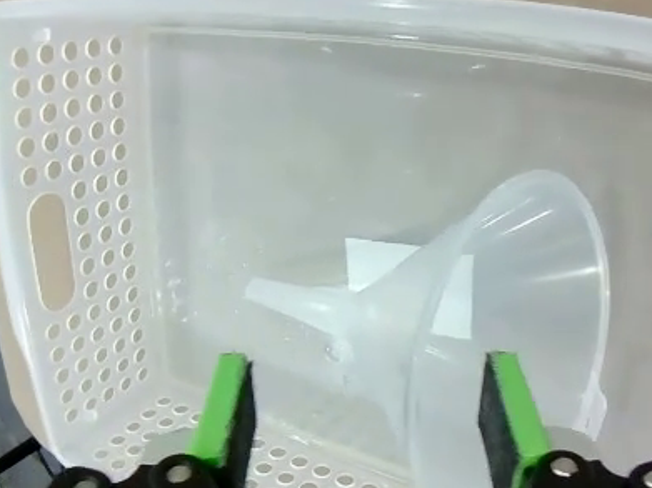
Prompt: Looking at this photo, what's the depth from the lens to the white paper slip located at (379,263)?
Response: Maybe 23.1 cm.

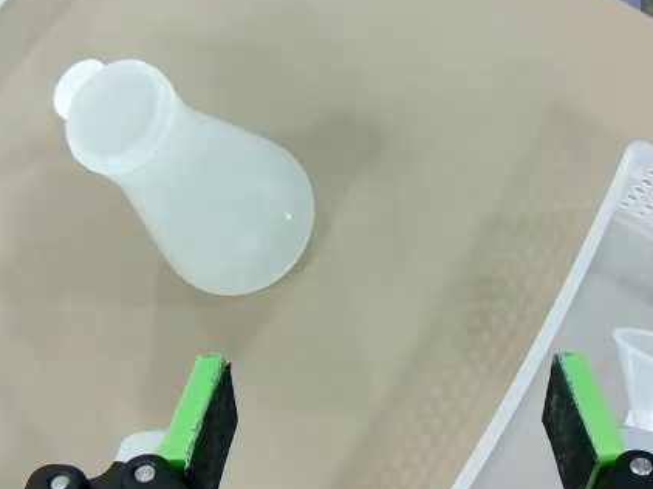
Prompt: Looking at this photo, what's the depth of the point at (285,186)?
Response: Maybe 32.0 cm.

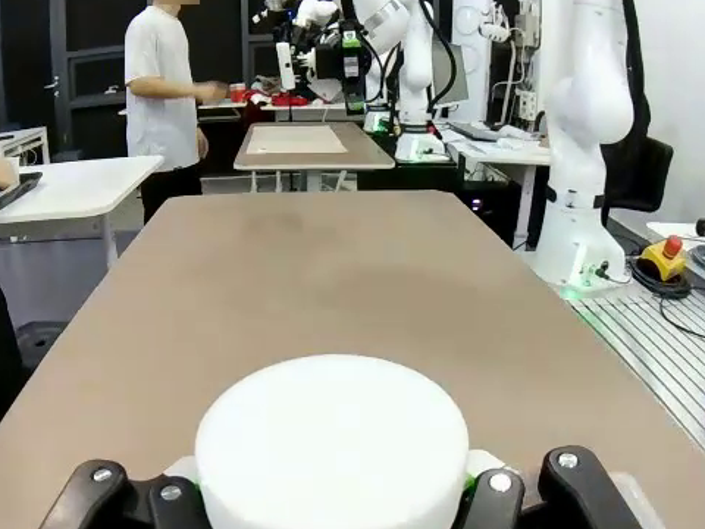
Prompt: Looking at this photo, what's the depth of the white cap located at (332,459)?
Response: Maybe 9.6 cm.

